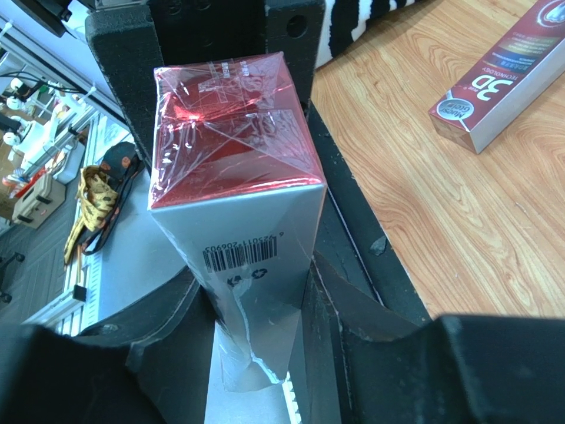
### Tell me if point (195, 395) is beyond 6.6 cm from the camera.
yep

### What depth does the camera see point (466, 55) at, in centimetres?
about 46.9 cm

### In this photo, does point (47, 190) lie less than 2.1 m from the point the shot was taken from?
nope

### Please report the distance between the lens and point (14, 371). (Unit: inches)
about 1.2 in

